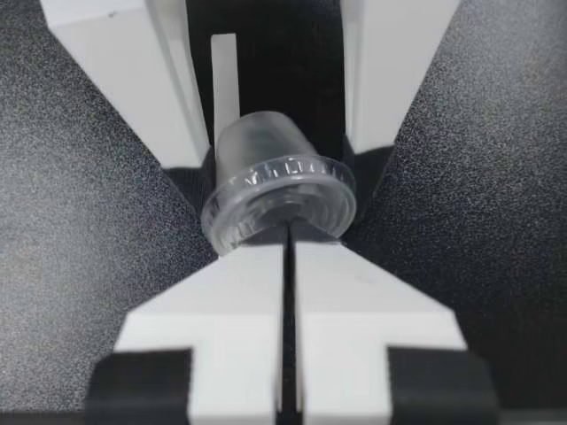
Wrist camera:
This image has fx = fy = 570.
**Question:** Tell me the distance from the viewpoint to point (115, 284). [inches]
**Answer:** 7.2 in

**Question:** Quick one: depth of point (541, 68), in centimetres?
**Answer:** 19.3 cm

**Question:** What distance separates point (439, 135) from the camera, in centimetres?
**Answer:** 18.9 cm

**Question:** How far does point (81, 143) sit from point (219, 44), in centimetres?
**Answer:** 5.9 cm

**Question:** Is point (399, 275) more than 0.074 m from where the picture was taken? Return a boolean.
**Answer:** true

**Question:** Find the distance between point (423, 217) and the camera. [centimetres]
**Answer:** 18.4 cm

